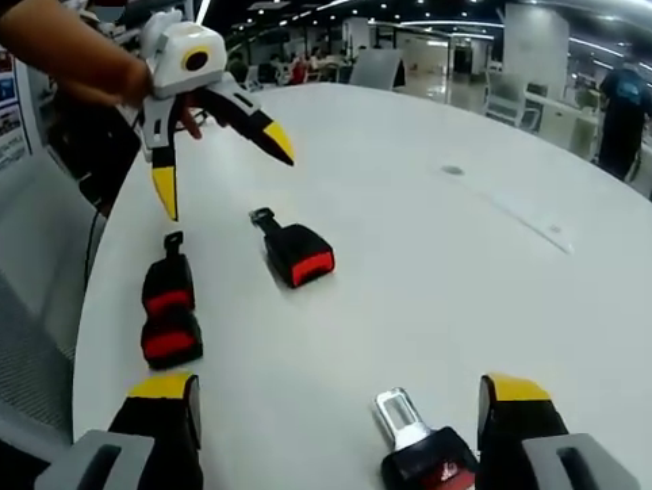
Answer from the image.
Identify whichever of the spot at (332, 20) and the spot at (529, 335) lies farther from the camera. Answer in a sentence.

The spot at (332, 20) sits farther back.

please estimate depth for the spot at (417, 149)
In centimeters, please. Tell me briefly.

Around 56.3cm.

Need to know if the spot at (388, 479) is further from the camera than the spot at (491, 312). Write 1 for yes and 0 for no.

0

